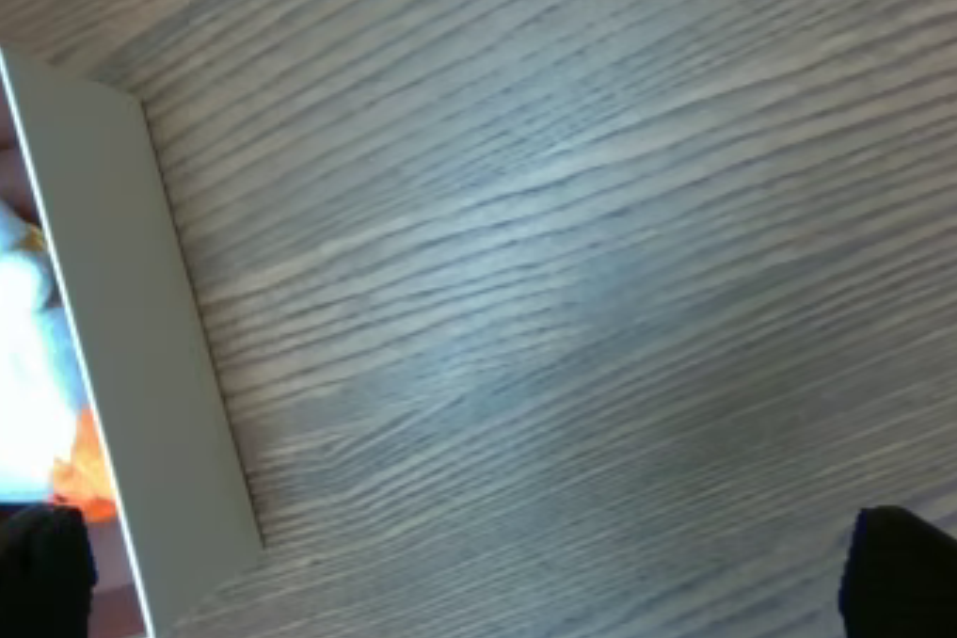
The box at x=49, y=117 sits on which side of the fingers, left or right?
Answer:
left
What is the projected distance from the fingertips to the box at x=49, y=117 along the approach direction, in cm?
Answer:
21.8
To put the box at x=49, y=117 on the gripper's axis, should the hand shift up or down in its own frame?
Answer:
down
